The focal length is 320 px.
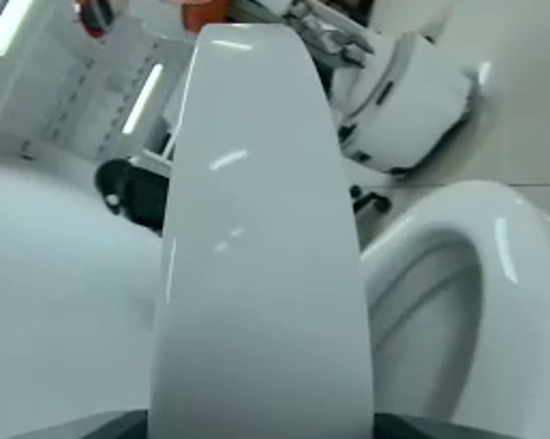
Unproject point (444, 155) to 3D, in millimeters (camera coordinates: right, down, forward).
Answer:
(619, -245, 1121)

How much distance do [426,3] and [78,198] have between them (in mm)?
3172

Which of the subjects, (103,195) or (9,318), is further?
(103,195)

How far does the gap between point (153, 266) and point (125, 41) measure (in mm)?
3843

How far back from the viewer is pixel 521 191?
2.338ft

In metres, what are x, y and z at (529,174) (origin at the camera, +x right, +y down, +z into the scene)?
(0.642, -0.128, 0.708)

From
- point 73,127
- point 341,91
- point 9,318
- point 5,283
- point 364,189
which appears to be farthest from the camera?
point 73,127

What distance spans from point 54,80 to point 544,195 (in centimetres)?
412.4

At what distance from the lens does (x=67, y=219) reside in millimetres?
1768

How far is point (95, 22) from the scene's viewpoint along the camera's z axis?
106.2cm

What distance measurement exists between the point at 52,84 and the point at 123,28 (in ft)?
4.54

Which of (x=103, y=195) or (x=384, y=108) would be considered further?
(x=103, y=195)

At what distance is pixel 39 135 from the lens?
126.15 inches

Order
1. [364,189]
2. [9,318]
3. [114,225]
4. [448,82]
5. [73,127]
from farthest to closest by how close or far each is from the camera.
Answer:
1. [73,127]
2. [114,225]
3. [364,189]
4. [448,82]
5. [9,318]

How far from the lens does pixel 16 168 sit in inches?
90.78

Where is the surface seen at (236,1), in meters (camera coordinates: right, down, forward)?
(-0.138, -0.839, 1.130)

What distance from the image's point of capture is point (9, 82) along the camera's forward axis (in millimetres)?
2149

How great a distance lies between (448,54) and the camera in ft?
4.79

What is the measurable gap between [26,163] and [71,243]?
2013mm

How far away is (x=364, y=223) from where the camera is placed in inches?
56.34

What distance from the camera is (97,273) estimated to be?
1.29 metres

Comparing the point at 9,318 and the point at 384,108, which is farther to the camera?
the point at 384,108

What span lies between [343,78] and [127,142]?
491.1cm
